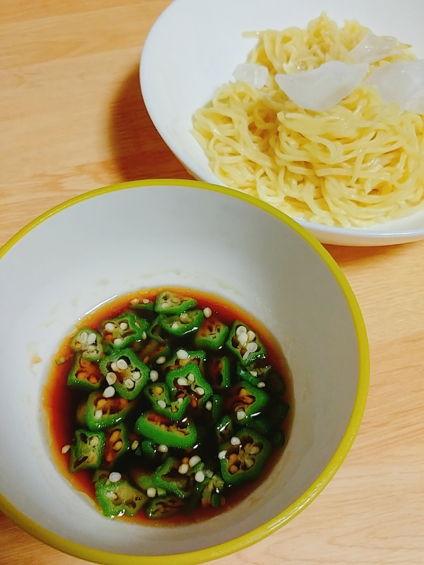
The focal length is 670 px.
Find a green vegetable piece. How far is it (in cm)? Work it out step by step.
Pixel: (167, 430)
Endpoints: (135, 422), (197, 438)
Apparent size = sqrt((197 - 135)^2 + (438 - 422)^2) = 64 px
True size: about 2.1 cm
Depth = focal length * true size / apparent size = 670 * 2.1 / 64 = 22.0 cm
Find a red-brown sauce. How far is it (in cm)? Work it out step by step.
Pixel: (71, 398)
Endpoints: (46, 417), (289, 373)
Apparent size = sqrt((289 - 46)^2 + (417 - 373)^2) = 247 px
True size: about 8.5 cm
Depth = focal length * true size / apparent size = 670 * 8.5 / 247 = 23.1 cm
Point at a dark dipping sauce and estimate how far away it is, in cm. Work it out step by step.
Pixel: (202, 417)
Endpoints: (48, 420), (290, 388)
Apparent size = sqrt((290 - 48)^2 + (420 - 388)^2) = 244 px
True size: about 8.4 cm
Depth = focal length * true size / apparent size = 670 * 8.4 / 244 = 23.1 cm
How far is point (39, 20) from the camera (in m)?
0.342
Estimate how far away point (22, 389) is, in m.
0.224
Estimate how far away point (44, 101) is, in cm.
31.0
